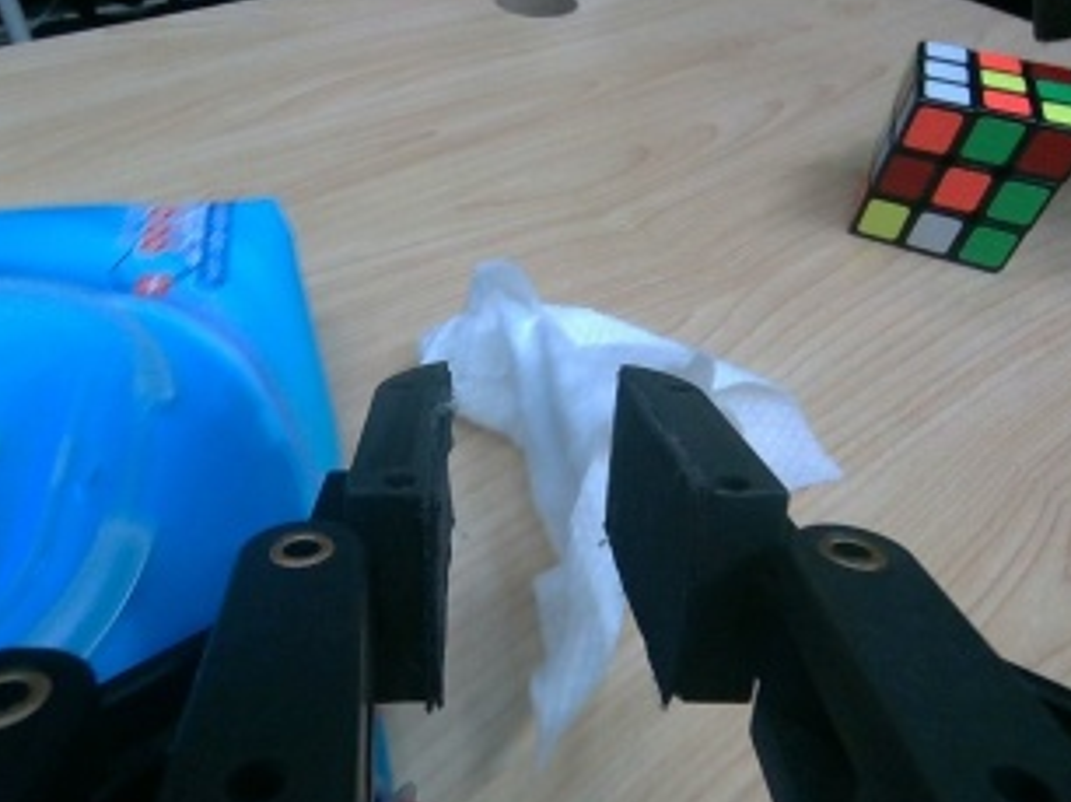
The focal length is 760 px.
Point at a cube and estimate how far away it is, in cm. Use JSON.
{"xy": [988, 134], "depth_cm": 25.5}
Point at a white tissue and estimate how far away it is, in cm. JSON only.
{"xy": [537, 355], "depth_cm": 19.9}
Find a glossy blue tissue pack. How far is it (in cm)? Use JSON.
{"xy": [26, 411], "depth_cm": 13.3}
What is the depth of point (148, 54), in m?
0.390
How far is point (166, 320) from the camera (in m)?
0.152
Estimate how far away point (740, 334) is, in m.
0.255
